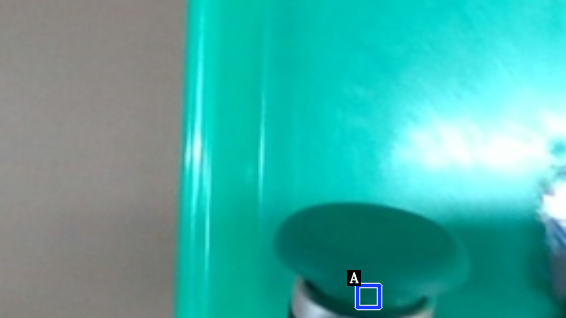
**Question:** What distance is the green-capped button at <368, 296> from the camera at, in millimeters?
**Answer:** 136 mm.

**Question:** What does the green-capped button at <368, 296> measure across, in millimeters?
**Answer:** Somewhere near 39 mm.

